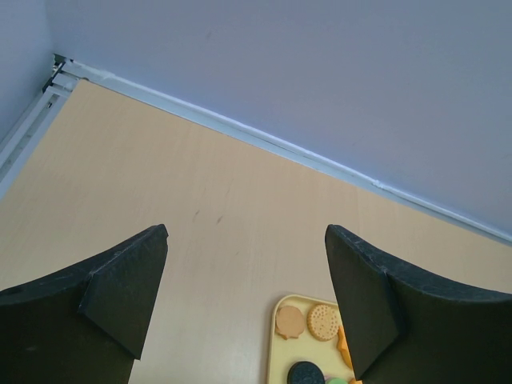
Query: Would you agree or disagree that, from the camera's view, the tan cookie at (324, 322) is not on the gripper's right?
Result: disagree
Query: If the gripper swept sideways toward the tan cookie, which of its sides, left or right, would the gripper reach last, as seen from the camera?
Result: right
